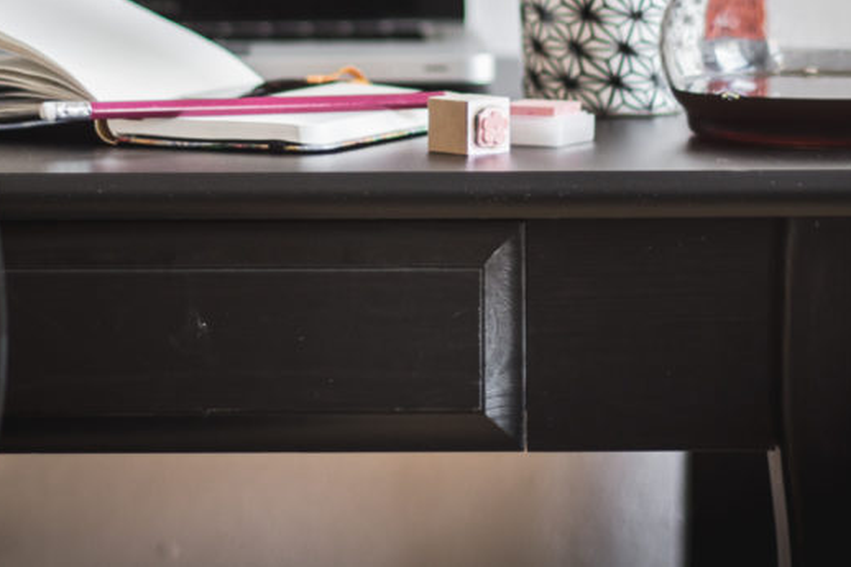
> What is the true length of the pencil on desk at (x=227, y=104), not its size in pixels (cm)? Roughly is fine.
15 cm
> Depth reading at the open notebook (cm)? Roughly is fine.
99 cm
